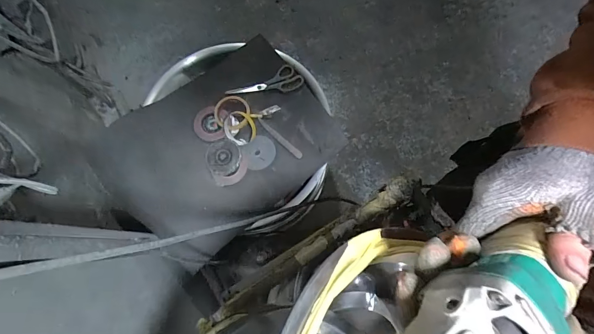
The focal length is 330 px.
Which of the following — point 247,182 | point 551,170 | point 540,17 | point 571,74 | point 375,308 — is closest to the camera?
point 551,170

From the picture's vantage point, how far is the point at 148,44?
128.7 centimetres

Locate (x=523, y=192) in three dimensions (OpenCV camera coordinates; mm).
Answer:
(169, 19, 246)

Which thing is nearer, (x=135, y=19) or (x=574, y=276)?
(x=574, y=276)

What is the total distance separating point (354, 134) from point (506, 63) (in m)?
0.611

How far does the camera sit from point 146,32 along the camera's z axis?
127.6cm

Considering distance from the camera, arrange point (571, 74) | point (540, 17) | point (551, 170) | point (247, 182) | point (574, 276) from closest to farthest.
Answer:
1. point (574, 276)
2. point (551, 170)
3. point (571, 74)
4. point (247, 182)
5. point (540, 17)

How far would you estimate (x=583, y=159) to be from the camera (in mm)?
241

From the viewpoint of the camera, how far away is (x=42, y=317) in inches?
17.17

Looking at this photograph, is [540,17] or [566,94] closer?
[566,94]

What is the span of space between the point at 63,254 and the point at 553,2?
160.1cm

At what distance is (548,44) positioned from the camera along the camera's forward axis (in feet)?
3.843

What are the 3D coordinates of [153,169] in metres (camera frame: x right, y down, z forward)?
(-0.334, 0.007, 0.767)

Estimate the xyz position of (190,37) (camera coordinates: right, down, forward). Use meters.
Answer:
(-0.426, -0.517, 1.320)

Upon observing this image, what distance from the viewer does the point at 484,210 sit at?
259 millimetres

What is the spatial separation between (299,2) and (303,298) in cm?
127.1

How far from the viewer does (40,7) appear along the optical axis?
35.10 inches

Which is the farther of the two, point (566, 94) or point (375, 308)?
point (375, 308)

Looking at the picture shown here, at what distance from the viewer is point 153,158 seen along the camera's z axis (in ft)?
2.540

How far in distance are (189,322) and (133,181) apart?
38.2 cm

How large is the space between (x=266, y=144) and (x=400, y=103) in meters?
0.659

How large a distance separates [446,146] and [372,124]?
0.894 ft

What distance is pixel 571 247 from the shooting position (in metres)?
0.209
